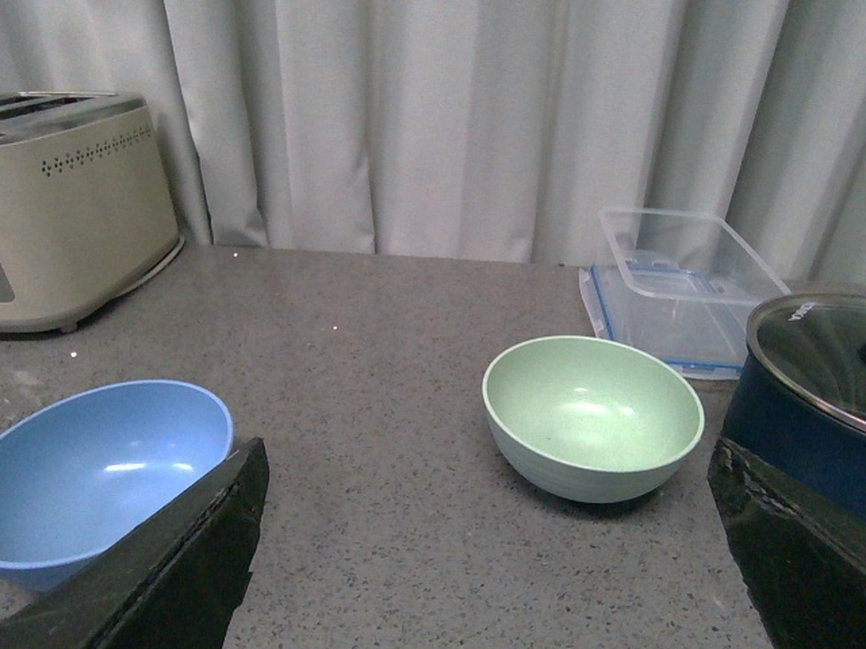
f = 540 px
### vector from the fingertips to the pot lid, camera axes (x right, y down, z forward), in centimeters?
(24.4, -1.8, 26.0)

